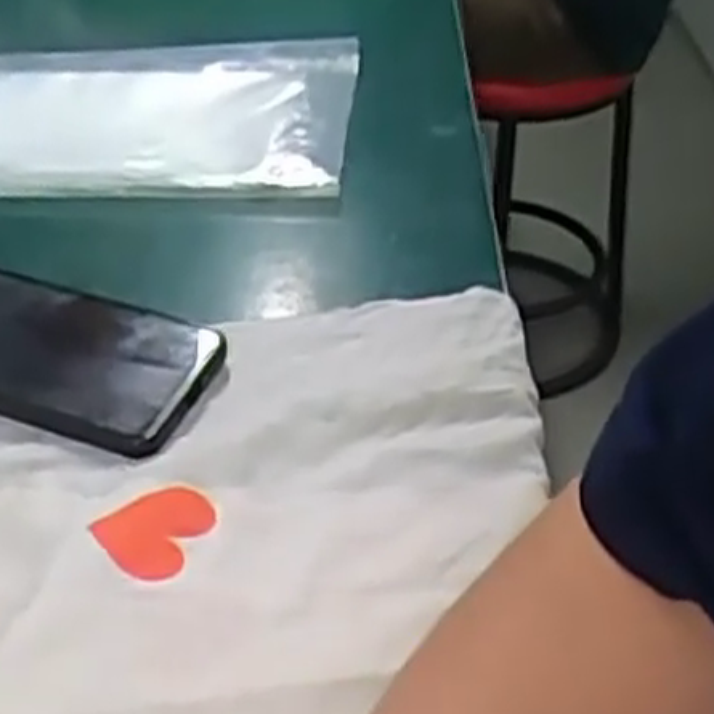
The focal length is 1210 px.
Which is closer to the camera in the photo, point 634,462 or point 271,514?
point 634,462

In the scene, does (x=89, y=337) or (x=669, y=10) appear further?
(x=669, y=10)

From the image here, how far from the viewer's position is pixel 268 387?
19.88 inches

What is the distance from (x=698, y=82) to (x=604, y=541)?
1331 millimetres

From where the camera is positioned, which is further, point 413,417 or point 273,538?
point 413,417

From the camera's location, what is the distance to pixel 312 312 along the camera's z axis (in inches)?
21.84

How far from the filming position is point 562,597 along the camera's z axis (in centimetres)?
33.1

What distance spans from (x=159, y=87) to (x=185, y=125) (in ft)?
0.180

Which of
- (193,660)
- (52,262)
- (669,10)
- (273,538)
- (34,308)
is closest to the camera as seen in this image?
(193,660)

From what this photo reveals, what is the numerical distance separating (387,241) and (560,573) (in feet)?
0.940

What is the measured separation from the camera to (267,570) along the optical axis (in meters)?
0.426

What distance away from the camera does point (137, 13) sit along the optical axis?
3.501ft

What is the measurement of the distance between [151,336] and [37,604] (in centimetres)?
14.3

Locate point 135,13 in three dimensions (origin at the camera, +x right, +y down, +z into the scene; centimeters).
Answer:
(-19.7, -30.6, 106.7)

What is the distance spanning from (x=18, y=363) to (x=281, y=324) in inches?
4.66

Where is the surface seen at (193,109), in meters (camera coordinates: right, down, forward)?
(-0.099, -0.149, 0.727)

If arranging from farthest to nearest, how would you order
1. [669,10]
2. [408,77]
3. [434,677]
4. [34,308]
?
1. [669,10]
2. [408,77]
3. [34,308]
4. [434,677]

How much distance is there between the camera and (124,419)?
1.573ft

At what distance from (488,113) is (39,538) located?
1.126m

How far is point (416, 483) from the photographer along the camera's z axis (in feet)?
1.508

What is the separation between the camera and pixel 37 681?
0.383 metres

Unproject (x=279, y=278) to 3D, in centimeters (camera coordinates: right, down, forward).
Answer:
(-3.7, -3.8, 57.8)

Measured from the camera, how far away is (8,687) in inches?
14.96
